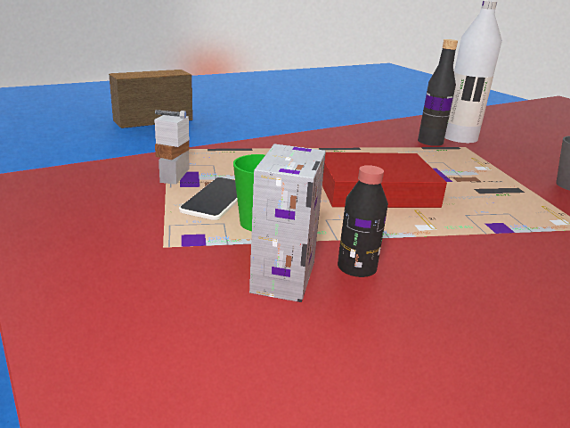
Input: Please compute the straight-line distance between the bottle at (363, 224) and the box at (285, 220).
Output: approx. 0.118 meters
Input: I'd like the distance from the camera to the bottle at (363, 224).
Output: approx. 0.625 meters
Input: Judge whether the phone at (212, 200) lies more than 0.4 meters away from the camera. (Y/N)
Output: Y
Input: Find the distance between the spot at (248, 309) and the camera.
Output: approx. 0.583 meters
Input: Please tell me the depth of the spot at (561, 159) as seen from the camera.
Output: approx. 0.978 meters
